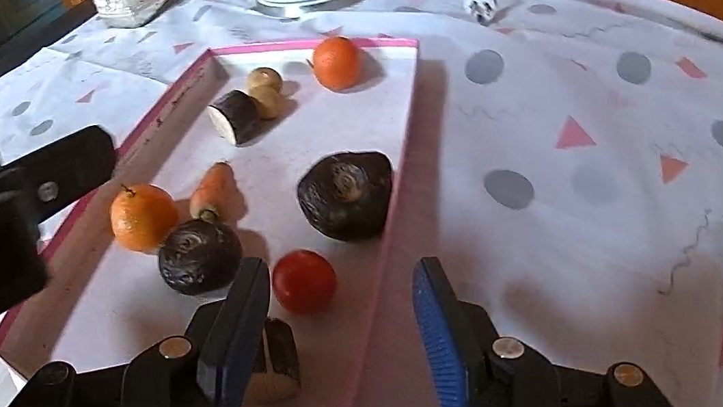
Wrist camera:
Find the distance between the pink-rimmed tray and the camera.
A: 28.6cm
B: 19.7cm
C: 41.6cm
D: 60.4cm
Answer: B
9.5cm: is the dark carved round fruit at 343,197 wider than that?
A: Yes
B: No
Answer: B
